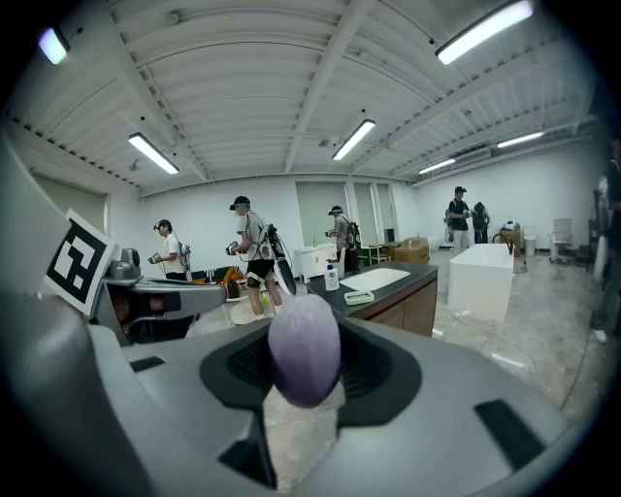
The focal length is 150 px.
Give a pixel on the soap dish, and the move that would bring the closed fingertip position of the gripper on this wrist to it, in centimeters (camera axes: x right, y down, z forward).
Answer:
(359,299), offset (20.6, 17.2, 46.5)

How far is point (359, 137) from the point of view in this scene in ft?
6.349

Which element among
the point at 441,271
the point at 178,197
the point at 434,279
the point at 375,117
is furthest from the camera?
the point at 178,197

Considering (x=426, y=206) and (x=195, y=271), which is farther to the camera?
(x=426, y=206)

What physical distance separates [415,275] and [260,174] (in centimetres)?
345.3

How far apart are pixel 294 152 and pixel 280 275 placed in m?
2.236

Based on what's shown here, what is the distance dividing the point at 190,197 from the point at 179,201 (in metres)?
0.325

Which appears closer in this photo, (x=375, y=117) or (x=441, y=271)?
(x=375, y=117)

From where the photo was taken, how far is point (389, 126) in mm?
2032

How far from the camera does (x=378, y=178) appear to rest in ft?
14.183

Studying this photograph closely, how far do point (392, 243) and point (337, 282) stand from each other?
13.019ft

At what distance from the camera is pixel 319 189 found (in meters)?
3.806

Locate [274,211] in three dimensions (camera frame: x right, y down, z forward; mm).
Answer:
(-882, -812, 3346)

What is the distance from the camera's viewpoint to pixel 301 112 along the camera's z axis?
1.656m

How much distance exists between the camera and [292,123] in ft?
6.168

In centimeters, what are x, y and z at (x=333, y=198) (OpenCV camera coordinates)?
(60.6, -130.5, 392.8)

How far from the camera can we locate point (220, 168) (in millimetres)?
2695

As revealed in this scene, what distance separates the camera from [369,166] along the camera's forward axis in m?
3.747
